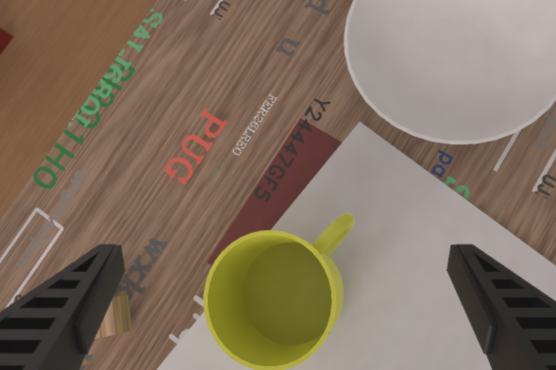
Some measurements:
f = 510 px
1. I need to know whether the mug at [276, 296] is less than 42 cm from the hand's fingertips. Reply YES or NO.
YES
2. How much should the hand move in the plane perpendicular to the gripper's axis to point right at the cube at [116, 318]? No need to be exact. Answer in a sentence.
Move 14 cm left and 22 cm down.
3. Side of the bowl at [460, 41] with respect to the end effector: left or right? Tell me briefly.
Right, I think.
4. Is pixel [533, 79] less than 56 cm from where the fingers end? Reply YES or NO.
YES
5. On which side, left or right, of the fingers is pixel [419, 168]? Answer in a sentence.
I'm going with right.
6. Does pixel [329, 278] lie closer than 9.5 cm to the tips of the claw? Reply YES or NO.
NO
